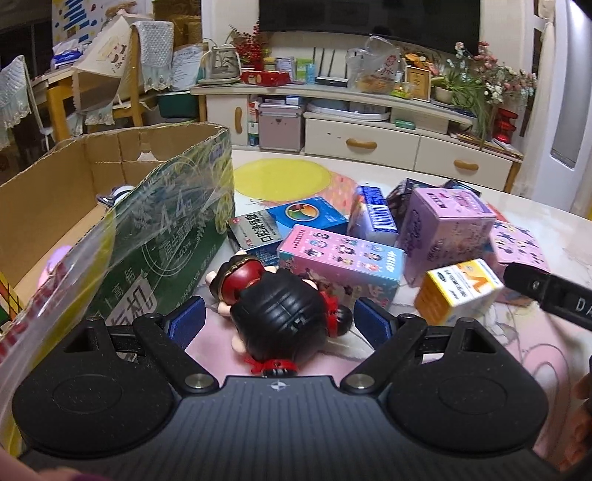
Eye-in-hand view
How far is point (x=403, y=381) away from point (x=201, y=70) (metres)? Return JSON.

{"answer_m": 1.476}

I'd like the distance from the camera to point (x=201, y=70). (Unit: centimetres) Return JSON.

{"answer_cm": 116.9}

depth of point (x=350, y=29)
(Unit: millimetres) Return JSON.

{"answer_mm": 1083}

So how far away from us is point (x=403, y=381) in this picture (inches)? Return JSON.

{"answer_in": 2.2}

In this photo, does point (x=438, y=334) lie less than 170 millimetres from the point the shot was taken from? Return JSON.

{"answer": true}

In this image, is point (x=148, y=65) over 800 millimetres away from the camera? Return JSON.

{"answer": true}

